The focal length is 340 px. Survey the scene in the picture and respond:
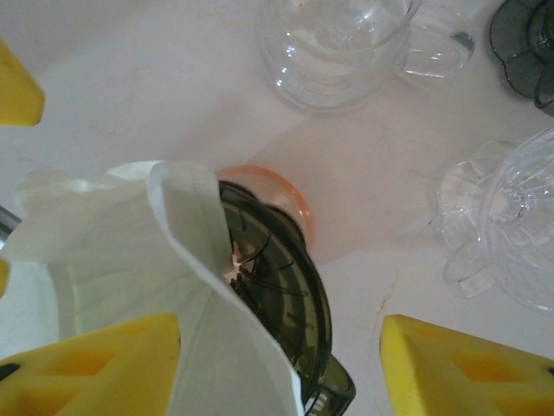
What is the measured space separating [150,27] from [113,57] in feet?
0.124

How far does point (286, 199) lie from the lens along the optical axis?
268mm

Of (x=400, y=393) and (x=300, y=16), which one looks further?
(x=300, y=16)

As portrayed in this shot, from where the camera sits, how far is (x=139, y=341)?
0.240 feet

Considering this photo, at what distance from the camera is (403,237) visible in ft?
0.875

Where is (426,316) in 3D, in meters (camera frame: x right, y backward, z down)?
(0.122, -0.274, 0.088)

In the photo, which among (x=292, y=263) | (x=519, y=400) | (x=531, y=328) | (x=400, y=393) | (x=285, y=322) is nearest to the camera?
(x=519, y=400)

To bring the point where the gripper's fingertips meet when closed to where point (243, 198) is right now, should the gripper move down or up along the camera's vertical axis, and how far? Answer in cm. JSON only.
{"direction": "up", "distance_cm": 3.7}

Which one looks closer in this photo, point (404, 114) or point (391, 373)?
point (391, 373)

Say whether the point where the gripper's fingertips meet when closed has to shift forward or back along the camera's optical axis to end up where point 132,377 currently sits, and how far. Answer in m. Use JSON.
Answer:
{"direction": "back", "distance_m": 0.028}

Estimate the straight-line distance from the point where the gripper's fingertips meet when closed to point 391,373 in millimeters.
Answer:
31

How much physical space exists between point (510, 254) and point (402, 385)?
23.8 centimetres

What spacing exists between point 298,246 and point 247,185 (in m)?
0.164

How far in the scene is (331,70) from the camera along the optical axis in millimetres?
254

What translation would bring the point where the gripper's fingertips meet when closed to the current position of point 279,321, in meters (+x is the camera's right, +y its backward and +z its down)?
(0.000, -0.048, 0.014)

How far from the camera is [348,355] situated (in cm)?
28.3

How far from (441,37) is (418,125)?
63 millimetres

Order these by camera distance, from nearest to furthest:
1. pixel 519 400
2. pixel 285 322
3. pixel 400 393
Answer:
pixel 519 400, pixel 400 393, pixel 285 322

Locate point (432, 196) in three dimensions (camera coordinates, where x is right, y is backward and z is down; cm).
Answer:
(12.1, -26.1, -0.9)

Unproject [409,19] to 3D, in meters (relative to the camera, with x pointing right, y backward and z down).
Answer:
(0.097, -0.245, -0.137)

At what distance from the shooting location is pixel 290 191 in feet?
0.874

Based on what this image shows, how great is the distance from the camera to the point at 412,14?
0.801 feet

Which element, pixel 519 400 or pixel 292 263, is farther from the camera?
pixel 292 263

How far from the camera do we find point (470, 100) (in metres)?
0.249

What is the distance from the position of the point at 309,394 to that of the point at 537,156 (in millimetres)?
190

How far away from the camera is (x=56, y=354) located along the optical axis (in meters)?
0.068
